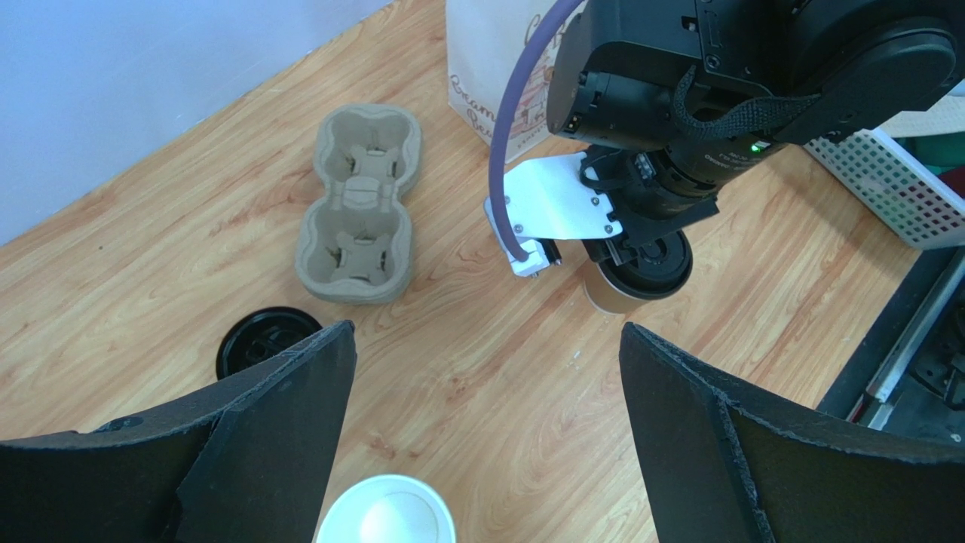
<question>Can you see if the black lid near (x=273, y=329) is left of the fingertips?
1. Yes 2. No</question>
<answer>1</answer>
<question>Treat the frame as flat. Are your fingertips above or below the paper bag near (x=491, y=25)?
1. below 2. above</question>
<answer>1</answer>
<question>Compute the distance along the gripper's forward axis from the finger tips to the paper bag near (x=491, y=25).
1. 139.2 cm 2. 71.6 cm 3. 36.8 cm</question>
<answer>3</answer>
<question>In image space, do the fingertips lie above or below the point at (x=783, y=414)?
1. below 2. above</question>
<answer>2</answer>
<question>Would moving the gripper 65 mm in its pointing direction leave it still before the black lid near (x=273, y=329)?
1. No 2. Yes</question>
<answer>2</answer>
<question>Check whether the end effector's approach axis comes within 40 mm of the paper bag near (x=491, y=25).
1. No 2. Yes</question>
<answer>1</answer>
